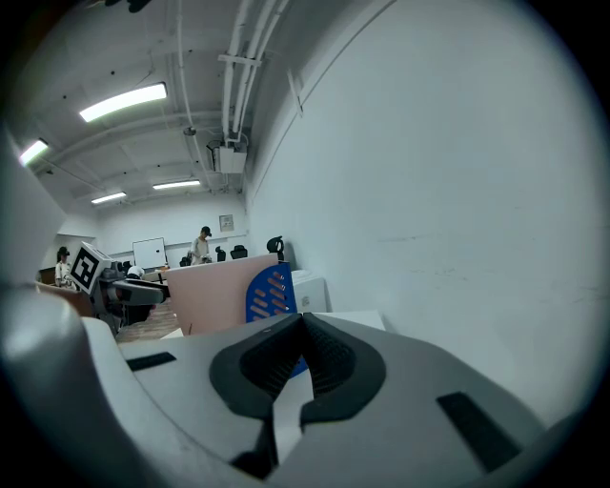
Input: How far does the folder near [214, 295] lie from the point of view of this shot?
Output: 255 millimeters
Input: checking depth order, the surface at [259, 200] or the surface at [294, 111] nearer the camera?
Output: the surface at [294, 111]
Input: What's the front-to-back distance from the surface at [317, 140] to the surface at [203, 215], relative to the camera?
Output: 3524 millimeters
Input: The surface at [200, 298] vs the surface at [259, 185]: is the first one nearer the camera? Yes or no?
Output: yes
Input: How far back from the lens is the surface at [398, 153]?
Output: 424 millimeters
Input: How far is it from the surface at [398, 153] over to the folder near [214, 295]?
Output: 712 millimeters
